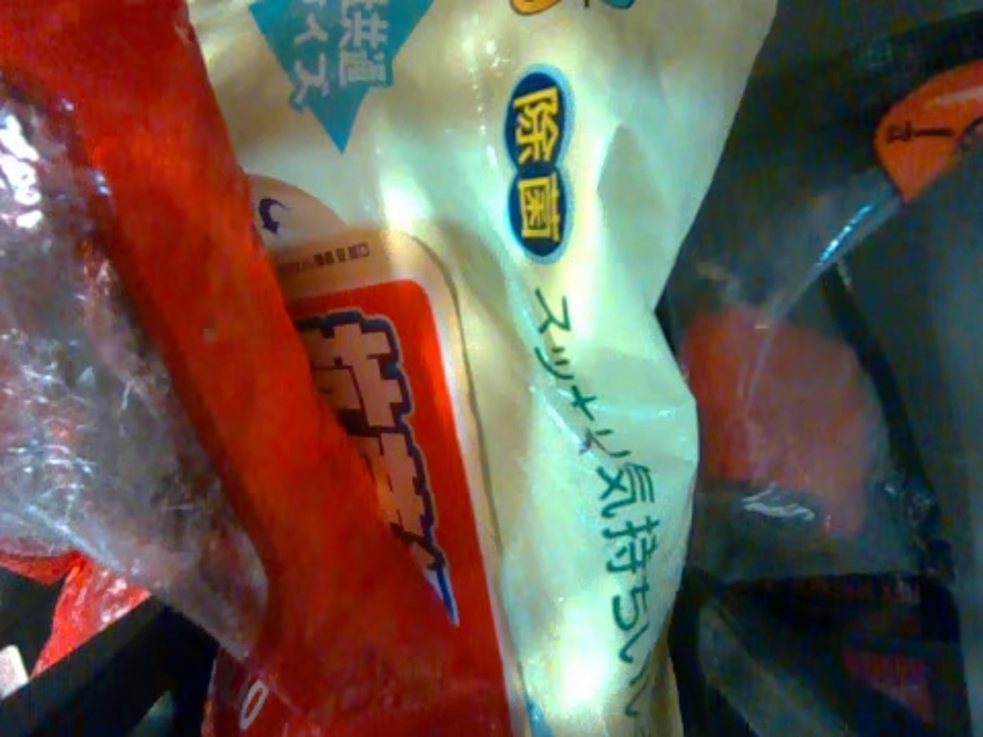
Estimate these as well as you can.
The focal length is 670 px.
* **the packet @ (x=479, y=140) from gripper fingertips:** 2.5 inches.
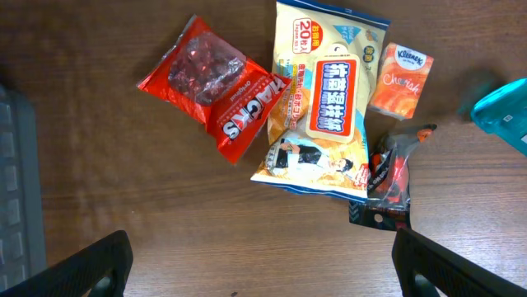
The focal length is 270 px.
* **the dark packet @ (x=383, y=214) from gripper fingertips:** 10.6 inches.
